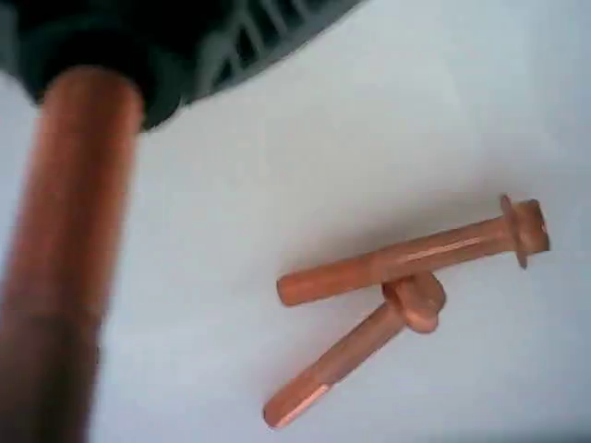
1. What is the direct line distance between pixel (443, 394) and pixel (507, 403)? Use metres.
roughly 0.026 m
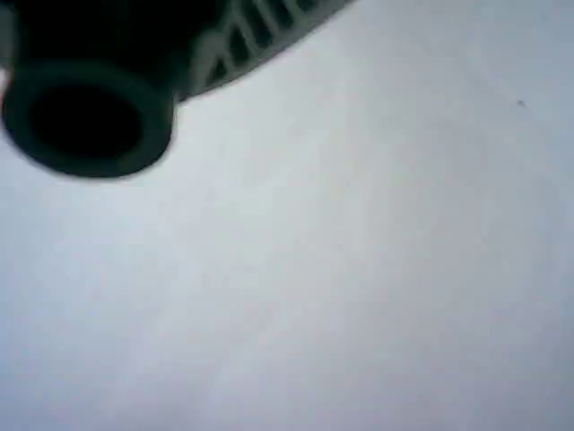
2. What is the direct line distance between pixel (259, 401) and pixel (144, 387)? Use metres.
roughly 0.076 m
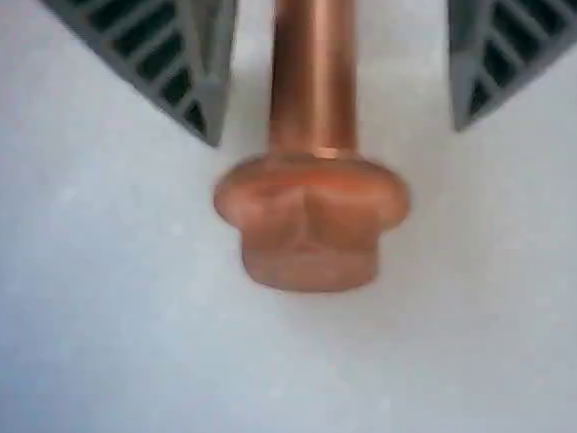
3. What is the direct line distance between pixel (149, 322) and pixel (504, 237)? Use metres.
roughly 0.124 m
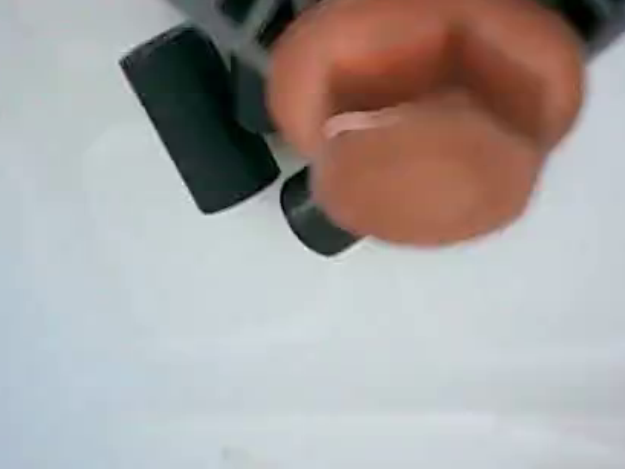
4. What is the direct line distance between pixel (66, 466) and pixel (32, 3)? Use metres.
roughly 0.140 m
